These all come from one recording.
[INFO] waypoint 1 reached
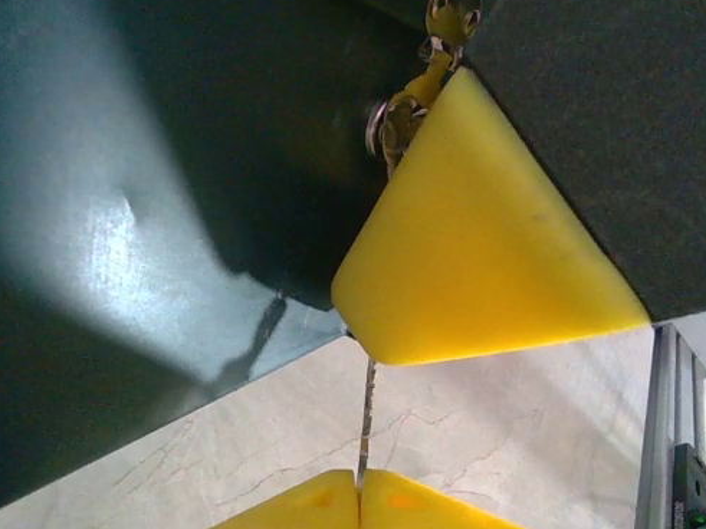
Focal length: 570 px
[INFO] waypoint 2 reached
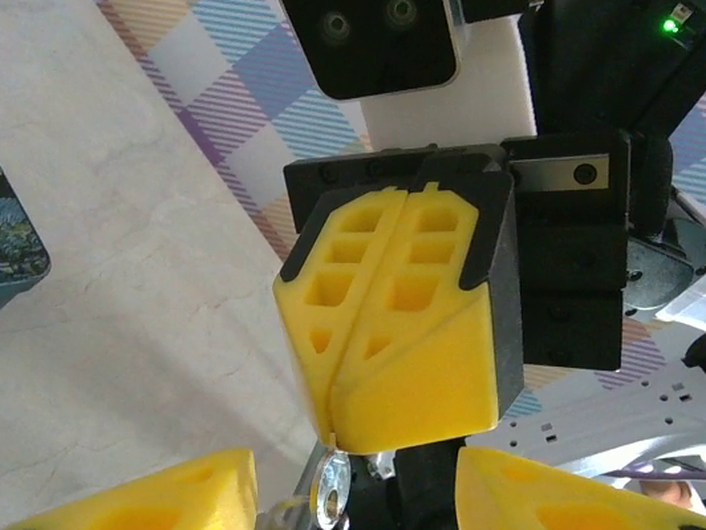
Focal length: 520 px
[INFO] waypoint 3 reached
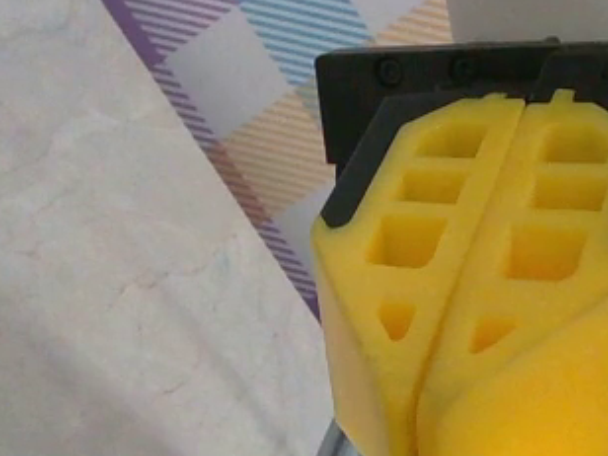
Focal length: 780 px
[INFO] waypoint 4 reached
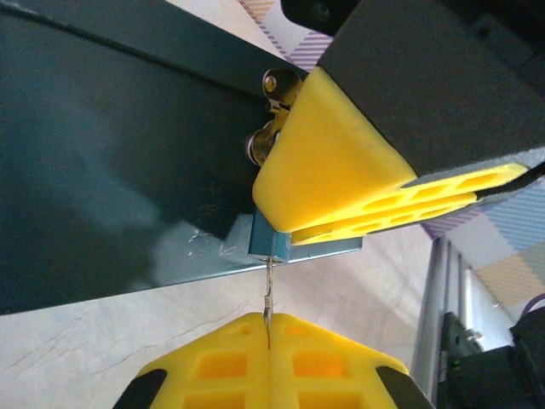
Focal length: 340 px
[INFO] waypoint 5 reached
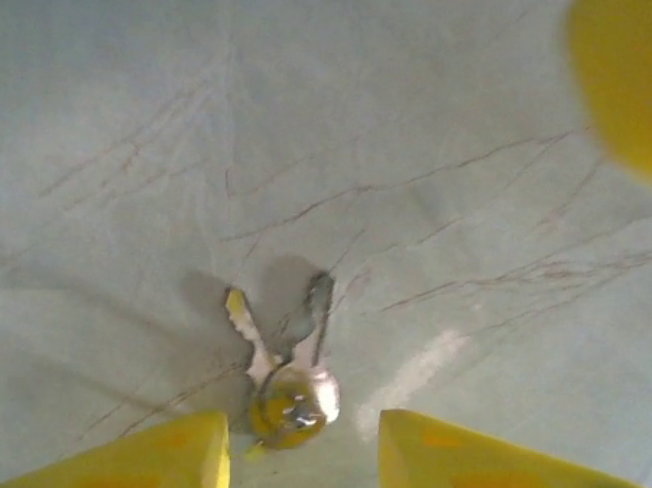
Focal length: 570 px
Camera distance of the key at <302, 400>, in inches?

4.2 in.

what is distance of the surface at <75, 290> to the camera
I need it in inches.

3.7 in.

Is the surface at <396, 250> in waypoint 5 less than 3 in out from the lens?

Nope.

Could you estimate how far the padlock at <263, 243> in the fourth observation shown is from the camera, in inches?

3.9 in.

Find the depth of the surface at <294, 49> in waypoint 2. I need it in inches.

27.0 in.

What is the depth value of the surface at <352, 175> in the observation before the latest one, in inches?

2.8 in.

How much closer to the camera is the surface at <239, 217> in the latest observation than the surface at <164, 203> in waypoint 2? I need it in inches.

17.0 in.

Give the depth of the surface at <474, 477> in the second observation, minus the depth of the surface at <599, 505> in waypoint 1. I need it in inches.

-9.4 in.

